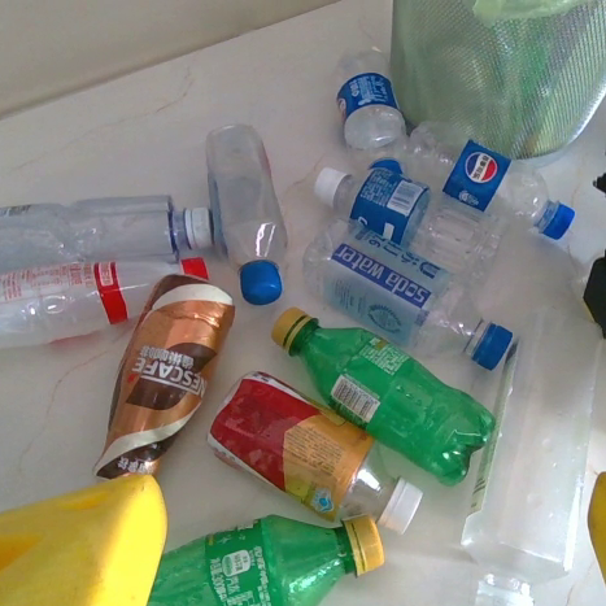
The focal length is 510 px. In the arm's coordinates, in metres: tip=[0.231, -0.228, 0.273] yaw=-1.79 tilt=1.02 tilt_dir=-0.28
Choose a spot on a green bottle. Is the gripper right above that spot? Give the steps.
Green bottle: at (380, 388)
Where the gripper would land: (337, 595)
Error right in the image ≈ 0.022 m
Error up in the image ≈ 0.110 m
Image right, in the arm's axes = (cos(yaw), sin(yaw)) = (cos(-1.79), sin(-1.79)) = (-0.217, -0.976)
Image up, in the arm's axes = (-sin(yaw), cos(yaw)) = (0.976, -0.217)
Move = error right × image right + error up × image up = 0.022 × (-0.217, -0.976) + 0.110 × (0.976, -0.217) = (0.103, -0.045) m
Target = tip + move = (0.231, -0.228) + (0.103, -0.045) = (0.334, -0.273) m
Length of the move = √(0.103² + (-0.045)²) = 0.112 m
Lined up (within 0.02 m)? 0.112 ≥ 0.02, so no
